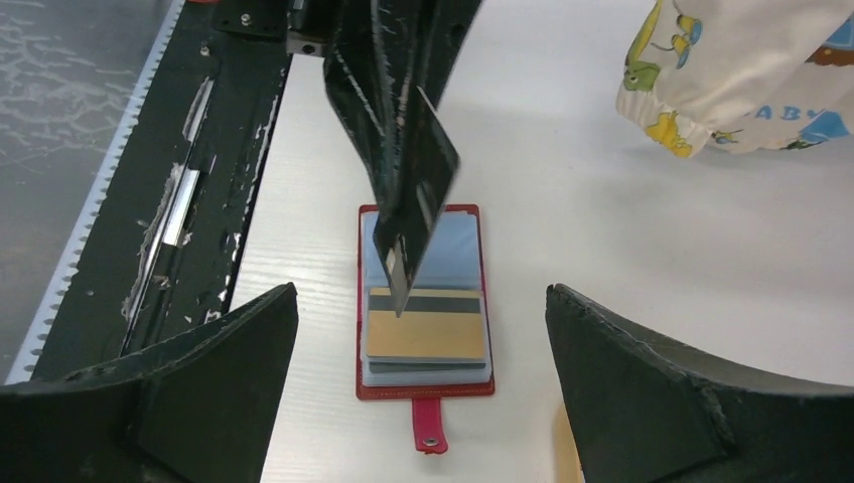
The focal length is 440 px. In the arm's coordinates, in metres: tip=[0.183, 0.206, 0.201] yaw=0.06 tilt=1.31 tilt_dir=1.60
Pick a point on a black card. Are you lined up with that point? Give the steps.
Black card: at (404, 228)
Where the gripper would land, going straight down: (391, 366)
Error right in the picture ≈ -0.004 m
Error up in the picture ≈ 0.037 m
Picture right, in the arm's axes = (cos(yaw), sin(yaw)) = (cos(0.06), sin(0.06)) = (0.998, 0.060)
Picture up, in the arm's axes = (-sin(yaw), cos(yaw)) = (-0.060, 0.998)
Move = error right × picture right + error up × picture up = -0.004 × (0.998, 0.060) + 0.037 × (-0.060, 0.998) = (-0.006, 0.037) m
Goal = tip + move = (0.183, 0.206) + (-0.006, 0.037) = (0.177, 0.243) m
Distance to move = √((-0.006)² + 0.037²) = 0.037 m
Lined up (within 0.02 m)? 0.037 ≥ 0.02, so no
